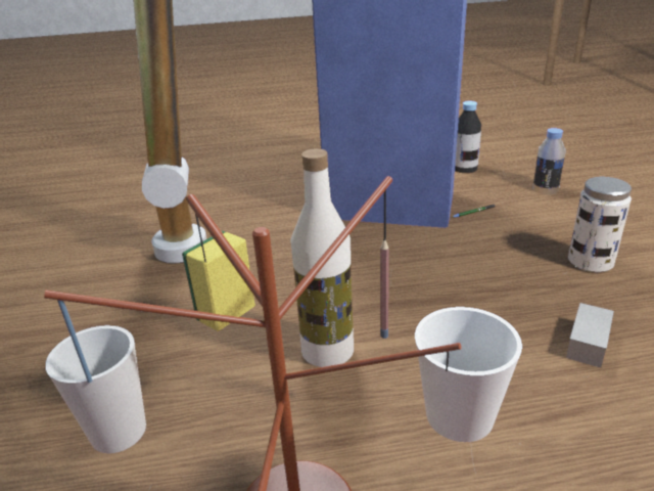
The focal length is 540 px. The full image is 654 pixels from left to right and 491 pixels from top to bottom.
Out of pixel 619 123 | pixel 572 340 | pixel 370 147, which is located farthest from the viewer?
pixel 619 123

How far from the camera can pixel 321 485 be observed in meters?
0.585

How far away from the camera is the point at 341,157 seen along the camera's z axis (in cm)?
106.9

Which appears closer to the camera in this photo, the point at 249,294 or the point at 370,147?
the point at 249,294

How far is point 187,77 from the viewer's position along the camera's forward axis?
7.729 ft

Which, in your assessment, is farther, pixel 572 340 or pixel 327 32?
pixel 327 32

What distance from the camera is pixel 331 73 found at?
3.250ft

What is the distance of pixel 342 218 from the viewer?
1138 millimetres

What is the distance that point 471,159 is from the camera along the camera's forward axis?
1297 mm

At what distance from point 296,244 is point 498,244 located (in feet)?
1.623

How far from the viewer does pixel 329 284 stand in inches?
27.27

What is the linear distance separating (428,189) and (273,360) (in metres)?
0.681

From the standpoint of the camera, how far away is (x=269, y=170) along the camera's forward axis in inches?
54.97

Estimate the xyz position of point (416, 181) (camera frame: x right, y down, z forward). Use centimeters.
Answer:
(17.3, -12.4, 105.4)

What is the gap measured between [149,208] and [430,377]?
0.966 m

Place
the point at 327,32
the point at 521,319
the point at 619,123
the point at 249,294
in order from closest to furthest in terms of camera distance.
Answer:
the point at 249,294 → the point at 521,319 → the point at 327,32 → the point at 619,123

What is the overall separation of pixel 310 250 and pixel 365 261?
340 millimetres

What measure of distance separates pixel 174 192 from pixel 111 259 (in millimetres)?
208

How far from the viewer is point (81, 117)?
6.258ft

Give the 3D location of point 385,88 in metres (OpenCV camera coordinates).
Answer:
(0.106, -0.282, 0.979)

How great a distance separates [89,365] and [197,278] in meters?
0.134

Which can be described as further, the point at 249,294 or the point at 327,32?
the point at 327,32

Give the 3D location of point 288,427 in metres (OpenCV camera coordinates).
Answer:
(-0.035, 0.164, 0.493)
